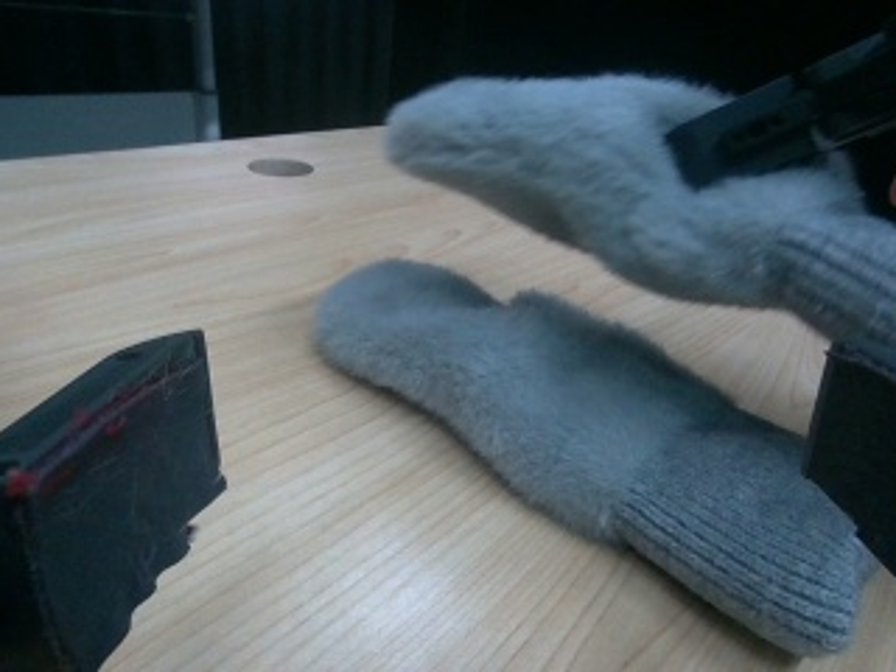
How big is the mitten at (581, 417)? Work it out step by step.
Actual span ≈ 19.9 cm
Endpoints: (356, 273), (857, 595)
Apparent span = sqrt((857 - 356)^2 + (595 - 273)^2) = 596 px
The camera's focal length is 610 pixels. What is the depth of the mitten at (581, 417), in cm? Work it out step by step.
Distance = focal length * actual span / apparent span = 610 * 19.9 / 596 = 20.4 cm
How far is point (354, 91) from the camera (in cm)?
165.5
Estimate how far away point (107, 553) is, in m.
0.06
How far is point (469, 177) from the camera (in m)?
0.21
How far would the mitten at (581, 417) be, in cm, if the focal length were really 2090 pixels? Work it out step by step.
Distance = focal length * actual span / apparent span = 2090 * 19.9 / 596 = 69.8 cm
